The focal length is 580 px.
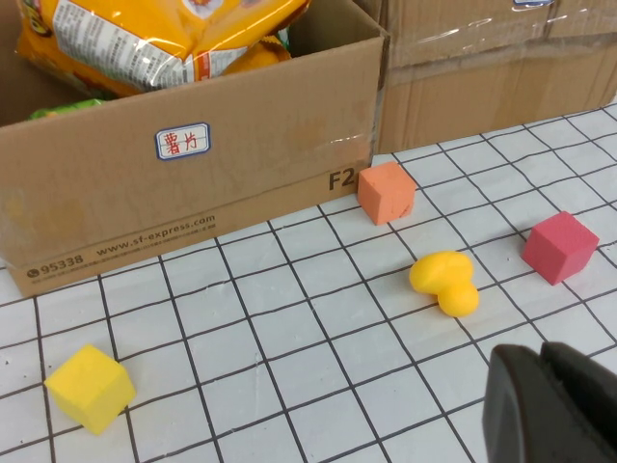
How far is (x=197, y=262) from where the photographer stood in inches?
18.73

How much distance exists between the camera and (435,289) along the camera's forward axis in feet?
1.423

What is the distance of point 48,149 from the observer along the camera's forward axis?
13.94 inches

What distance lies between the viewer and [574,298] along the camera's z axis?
1.501ft

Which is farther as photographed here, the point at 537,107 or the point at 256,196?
the point at 537,107

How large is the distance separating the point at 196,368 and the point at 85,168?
0.505 feet

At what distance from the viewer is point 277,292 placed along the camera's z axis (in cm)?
45.9

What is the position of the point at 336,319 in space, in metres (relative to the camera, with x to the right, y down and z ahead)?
(0.024, 0.062, 0.439)

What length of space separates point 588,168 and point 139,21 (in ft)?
1.412

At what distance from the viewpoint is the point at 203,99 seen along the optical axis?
0.387 meters

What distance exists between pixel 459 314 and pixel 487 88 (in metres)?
0.237

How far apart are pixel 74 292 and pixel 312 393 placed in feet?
0.644

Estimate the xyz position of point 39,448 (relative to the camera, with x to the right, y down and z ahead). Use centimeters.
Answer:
(-16.2, 12.8, 35.8)

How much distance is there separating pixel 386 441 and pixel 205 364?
13.3 centimetres

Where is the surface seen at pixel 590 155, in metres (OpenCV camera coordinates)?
(0.279, -0.080, 0.575)

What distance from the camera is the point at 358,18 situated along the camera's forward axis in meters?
0.461

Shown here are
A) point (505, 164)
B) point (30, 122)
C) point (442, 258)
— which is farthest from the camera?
point (505, 164)

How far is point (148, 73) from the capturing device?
361 millimetres

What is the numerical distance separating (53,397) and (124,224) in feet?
0.418

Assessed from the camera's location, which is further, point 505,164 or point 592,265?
point 505,164

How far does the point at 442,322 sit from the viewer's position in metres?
0.439

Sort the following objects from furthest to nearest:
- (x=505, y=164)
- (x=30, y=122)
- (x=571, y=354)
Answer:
(x=505, y=164) > (x=30, y=122) > (x=571, y=354)

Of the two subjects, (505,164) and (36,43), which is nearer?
(36,43)
